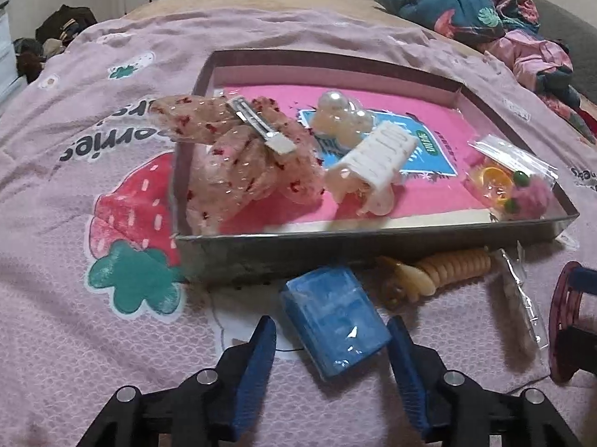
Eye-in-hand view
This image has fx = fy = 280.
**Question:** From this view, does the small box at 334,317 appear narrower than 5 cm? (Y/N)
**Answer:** Y.

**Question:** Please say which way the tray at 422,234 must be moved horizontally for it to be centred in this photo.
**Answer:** left

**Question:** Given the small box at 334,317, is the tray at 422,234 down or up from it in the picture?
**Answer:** up

